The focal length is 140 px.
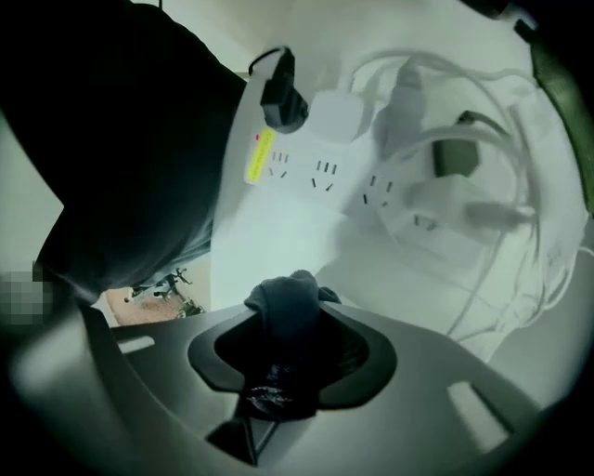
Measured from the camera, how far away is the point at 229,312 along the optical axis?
0.244 feet

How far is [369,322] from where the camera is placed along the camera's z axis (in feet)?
0.219
